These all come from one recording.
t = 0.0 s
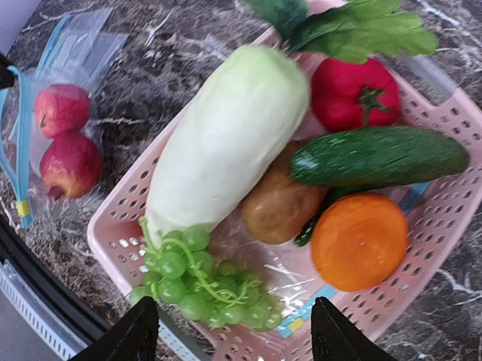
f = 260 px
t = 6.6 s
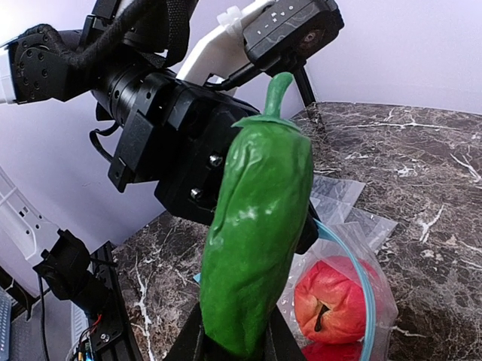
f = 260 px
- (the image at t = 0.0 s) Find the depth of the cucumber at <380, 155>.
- 14.6 centimetres
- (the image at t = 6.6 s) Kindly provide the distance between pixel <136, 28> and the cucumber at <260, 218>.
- 15.7 centimetres
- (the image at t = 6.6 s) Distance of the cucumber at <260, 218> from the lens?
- 6.2 centimetres
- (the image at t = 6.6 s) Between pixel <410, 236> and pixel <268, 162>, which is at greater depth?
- Pixel <410, 236>
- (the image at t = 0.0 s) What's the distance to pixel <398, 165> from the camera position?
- 14.7 centimetres
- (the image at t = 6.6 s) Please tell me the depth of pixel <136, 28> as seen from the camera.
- 14.5 centimetres
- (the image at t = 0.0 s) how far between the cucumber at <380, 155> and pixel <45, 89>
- 32.0 centimetres
